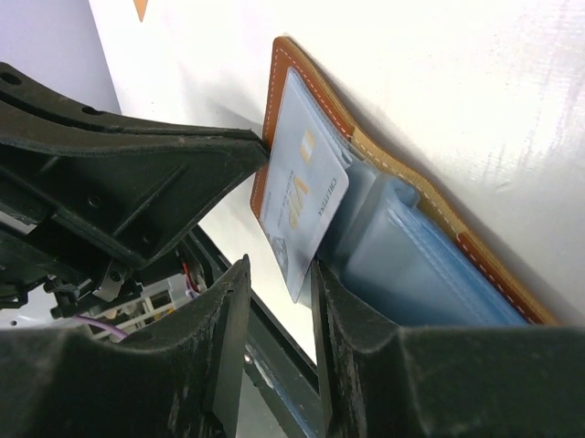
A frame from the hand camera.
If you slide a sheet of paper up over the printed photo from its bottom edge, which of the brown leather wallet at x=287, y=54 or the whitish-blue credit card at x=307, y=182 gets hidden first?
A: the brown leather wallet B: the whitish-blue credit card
B
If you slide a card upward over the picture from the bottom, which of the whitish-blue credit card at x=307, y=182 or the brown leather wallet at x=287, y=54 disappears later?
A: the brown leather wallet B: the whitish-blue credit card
A
